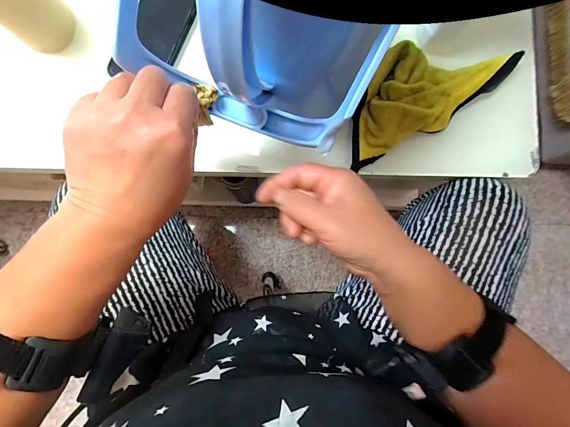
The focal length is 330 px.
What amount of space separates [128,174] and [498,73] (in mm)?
414

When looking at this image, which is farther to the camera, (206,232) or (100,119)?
(206,232)

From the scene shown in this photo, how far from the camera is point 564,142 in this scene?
2.352ft

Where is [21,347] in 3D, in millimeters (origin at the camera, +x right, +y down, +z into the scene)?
(-165, 84, 201)

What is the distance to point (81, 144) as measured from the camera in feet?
0.667

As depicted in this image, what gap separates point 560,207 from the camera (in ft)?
2.753

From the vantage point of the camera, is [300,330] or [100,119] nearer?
[100,119]

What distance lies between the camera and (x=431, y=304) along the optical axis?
24.6cm

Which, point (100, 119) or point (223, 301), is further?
point (223, 301)

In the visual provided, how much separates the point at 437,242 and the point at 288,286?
479 millimetres

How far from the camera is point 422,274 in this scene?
246 millimetres

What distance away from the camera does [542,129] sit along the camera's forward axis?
758mm

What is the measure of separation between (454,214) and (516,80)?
0.188 metres

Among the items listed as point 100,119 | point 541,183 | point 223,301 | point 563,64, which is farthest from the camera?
point 541,183

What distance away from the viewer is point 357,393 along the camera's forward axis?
0.748 feet

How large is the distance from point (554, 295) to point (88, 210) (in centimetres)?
99.3

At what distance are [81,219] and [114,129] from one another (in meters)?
0.065

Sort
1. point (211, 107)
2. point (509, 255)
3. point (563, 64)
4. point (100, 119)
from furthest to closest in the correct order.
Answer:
point (563, 64) → point (509, 255) → point (211, 107) → point (100, 119)

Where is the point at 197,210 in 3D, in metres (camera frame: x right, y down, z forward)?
(-0.226, -0.007, 0.837)

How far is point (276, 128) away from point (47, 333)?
232 millimetres

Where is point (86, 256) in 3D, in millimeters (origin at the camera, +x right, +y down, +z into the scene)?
(-128, 28, 209)

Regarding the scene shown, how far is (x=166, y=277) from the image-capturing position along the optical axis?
1.367 ft

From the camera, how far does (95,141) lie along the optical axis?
0.202m
